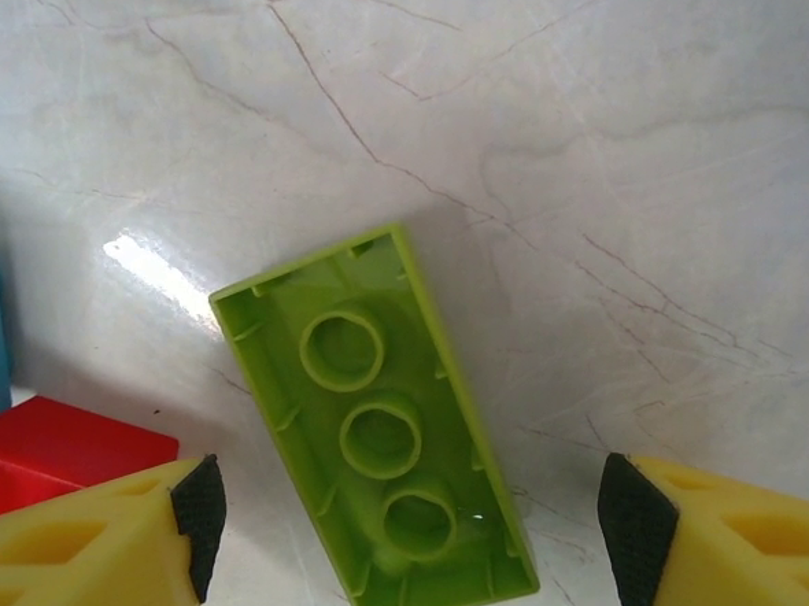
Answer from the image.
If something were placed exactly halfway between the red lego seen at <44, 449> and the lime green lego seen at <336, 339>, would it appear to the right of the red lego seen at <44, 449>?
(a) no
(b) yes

(b)

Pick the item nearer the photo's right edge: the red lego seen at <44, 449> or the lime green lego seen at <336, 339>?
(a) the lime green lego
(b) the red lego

(a)

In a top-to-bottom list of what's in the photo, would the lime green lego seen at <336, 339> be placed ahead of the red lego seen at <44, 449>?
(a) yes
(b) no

(a)

